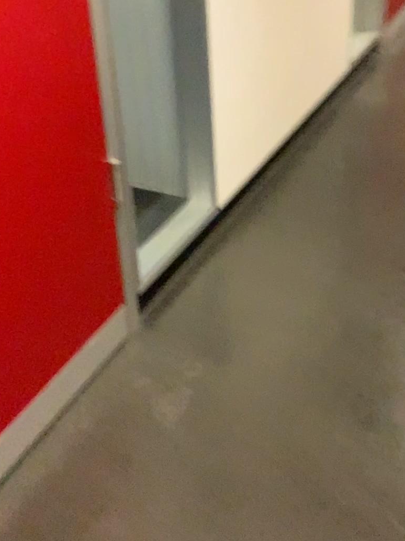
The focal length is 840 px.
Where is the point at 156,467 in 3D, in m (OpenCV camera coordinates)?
(-0.09, 0.41, 1.79)

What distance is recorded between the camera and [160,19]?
2294mm

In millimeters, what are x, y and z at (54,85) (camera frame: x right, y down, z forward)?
(-291, -362, 1631)

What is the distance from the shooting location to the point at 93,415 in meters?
1.91

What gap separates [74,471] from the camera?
1.79 m

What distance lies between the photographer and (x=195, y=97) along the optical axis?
2351 mm

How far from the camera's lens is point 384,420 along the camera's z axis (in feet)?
6.08

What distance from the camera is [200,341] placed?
2121 millimetres

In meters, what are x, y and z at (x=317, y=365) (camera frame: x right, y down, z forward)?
(0.28, 0.23, 2.02)

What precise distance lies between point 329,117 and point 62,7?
1804 millimetres

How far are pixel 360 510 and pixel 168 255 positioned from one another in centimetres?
92

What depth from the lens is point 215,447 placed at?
1821 mm

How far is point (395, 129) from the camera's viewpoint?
122 inches

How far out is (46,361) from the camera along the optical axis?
1.82 m

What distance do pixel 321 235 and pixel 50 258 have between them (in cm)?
101
